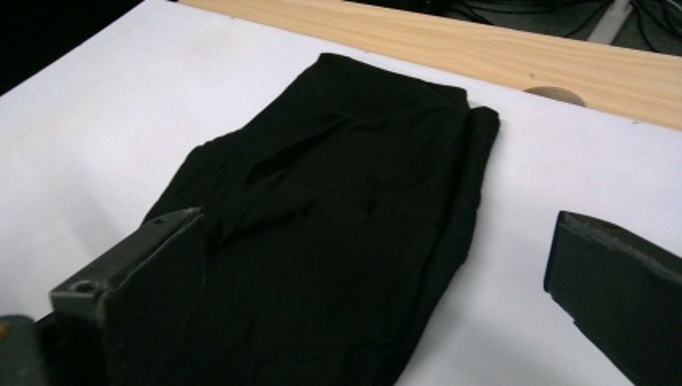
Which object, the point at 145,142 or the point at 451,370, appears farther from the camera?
the point at 145,142

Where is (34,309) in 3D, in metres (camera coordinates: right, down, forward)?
(-0.199, 0.075, 0.226)

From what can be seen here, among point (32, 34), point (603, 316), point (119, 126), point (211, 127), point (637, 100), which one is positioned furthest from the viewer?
point (32, 34)

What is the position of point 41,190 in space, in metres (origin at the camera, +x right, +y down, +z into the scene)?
(-0.262, -0.003, 0.304)

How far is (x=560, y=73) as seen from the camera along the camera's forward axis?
26.7 centimetres

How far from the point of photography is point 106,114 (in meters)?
0.35

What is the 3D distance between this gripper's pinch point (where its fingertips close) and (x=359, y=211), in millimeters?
86

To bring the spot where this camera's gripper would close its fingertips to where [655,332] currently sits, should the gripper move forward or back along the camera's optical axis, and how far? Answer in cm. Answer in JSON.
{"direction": "back", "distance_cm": 4.8}

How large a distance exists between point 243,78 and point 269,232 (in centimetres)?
18.8

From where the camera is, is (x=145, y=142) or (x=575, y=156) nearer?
(x=575, y=156)

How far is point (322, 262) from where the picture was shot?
0.19 metres

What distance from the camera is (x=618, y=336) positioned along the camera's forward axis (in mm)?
71

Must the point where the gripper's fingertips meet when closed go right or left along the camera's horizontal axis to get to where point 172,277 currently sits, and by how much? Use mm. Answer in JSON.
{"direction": "left", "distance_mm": 41}

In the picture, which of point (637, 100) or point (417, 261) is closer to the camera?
point (417, 261)

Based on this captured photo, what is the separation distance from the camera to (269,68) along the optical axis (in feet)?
1.08

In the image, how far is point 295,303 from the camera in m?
0.18

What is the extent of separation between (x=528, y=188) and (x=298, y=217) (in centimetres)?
13.1

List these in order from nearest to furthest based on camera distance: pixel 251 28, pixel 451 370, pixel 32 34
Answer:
pixel 451 370
pixel 251 28
pixel 32 34

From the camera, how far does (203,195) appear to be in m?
0.23

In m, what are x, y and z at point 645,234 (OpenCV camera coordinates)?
(0.145, 0.019, 0.164)

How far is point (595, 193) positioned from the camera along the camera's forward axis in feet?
0.60

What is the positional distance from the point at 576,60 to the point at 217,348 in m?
0.32

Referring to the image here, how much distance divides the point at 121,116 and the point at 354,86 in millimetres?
240

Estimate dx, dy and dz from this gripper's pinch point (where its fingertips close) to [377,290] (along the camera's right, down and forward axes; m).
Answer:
(0.009, 0.039, 0.059)

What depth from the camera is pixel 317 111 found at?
10.39 inches

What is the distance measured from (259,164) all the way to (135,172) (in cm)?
12.7

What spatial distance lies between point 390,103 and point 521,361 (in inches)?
6.70
